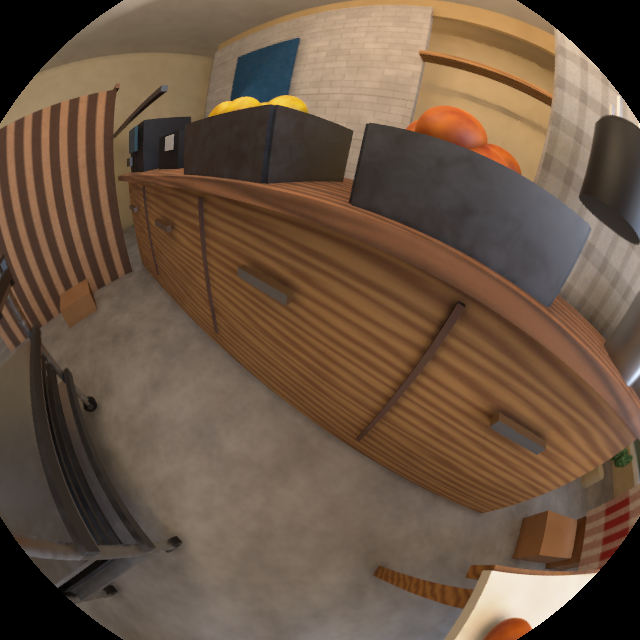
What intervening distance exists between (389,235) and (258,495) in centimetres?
110.2

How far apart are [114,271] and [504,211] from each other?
2.839m

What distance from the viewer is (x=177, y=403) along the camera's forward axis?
1026 millimetres

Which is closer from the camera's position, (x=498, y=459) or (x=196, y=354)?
(x=498, y=459)

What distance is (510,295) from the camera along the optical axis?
0.903 ft

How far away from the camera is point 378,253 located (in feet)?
1.616

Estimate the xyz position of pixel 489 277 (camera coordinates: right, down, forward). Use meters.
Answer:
(0.272, -0.068, 0.288)

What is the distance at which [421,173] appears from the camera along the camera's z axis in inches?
12.14

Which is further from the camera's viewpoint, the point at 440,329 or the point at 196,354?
the point at 196,354

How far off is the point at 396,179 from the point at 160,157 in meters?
1.659

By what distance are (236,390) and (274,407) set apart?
0.240m

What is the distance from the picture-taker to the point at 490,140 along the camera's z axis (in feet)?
3.732

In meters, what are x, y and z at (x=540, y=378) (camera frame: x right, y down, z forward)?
(0.544, 0.144, 0.356)

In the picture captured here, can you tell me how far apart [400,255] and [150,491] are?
52.94 inches

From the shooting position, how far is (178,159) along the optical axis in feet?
2.959

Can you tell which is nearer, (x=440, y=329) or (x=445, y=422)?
(x=440, y=329)

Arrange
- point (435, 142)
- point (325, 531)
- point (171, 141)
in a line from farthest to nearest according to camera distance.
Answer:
point (171, 141)
point (325, 531)
point (435, 142)

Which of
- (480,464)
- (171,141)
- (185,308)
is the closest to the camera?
(480,464)

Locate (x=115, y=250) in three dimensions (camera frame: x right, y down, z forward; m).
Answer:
(-2.073, -0.705, 1.552)

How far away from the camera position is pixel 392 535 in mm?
681

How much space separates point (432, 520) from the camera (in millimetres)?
728

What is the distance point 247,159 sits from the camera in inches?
18.96

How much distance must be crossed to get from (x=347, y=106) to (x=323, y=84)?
1.253ft
